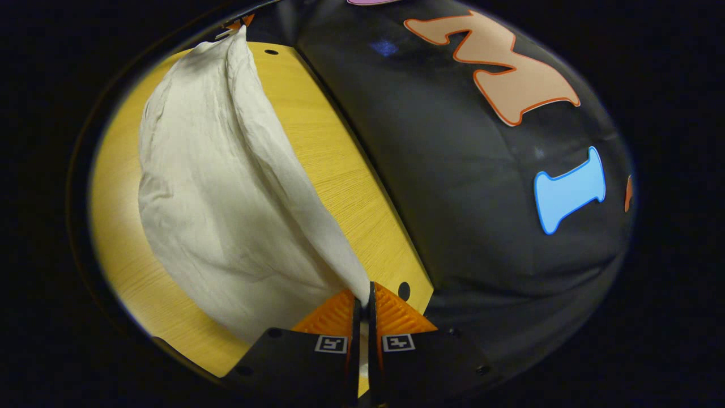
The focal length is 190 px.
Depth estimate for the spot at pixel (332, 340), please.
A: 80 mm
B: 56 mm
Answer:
B
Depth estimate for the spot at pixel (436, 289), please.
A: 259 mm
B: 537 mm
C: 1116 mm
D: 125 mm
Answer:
B
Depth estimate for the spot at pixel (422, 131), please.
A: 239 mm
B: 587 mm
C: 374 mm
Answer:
C
